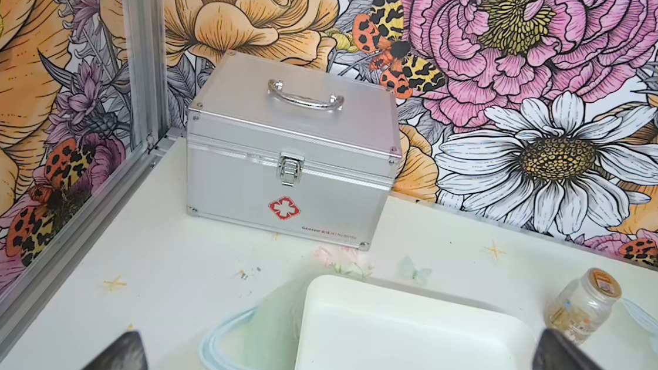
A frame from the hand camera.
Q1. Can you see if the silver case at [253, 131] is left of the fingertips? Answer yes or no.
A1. yes

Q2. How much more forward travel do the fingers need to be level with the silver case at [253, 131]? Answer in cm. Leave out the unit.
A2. 34.3

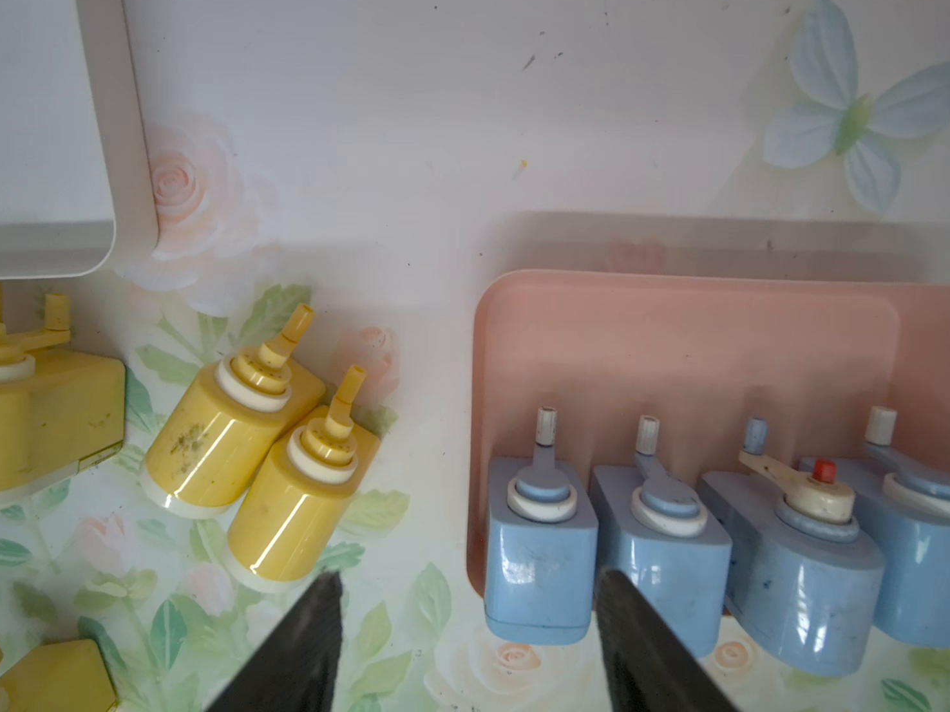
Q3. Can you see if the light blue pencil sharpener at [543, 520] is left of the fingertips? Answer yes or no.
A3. no

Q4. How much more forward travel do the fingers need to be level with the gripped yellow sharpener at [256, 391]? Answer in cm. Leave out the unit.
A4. 10.8

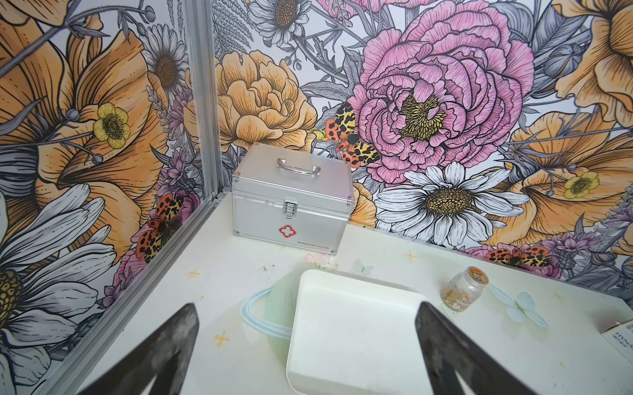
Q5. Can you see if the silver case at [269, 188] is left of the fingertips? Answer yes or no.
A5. yes

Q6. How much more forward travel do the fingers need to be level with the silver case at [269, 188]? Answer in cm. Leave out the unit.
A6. 34.1

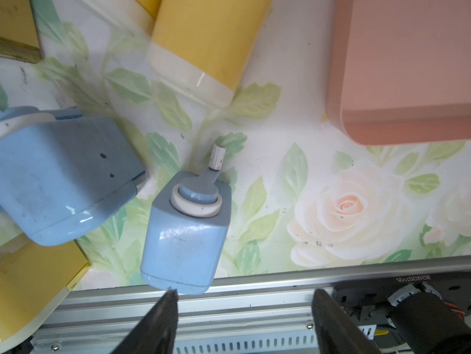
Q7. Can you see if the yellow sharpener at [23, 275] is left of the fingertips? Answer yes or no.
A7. yes

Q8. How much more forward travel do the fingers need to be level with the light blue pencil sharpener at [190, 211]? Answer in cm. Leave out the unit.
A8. 4.4

